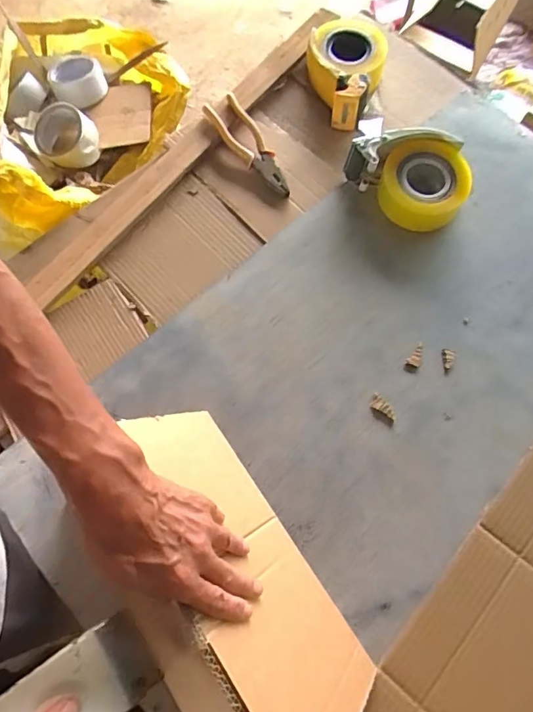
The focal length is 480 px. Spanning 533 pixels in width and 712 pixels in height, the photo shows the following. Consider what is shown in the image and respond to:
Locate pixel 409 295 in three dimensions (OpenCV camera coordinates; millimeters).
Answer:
(198, -83, 650)

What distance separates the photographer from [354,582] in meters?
0.54

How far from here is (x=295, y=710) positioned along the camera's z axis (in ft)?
1.26

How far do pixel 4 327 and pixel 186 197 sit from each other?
0.47 m

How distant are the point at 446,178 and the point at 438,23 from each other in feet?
3.22

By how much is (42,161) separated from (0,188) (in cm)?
8.5

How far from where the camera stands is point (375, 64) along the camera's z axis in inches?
28.65

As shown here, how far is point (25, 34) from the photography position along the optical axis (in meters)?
0.84

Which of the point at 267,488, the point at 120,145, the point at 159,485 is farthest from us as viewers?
the point at 120,145

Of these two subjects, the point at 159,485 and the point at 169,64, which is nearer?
the point at 159,485

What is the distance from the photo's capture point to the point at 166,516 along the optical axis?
0.36 metres

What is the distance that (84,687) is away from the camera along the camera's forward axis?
0.36 metres

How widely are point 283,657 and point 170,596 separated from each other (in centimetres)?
13.7

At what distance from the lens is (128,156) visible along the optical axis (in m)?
0.81

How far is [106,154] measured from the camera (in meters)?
0.81

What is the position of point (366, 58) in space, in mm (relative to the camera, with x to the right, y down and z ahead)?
(154, -455, 736)

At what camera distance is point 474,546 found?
53.8cm

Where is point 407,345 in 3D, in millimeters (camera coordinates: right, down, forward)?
(188, -14, 625)

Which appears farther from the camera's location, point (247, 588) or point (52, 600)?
point (52, 600)

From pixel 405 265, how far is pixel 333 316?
136mm

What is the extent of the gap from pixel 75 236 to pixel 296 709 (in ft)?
2.11

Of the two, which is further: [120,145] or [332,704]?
[120,145]

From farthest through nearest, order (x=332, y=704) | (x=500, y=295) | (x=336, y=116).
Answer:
(x=336, y=116) → (x=500, y=295) → (x=332, y=704)
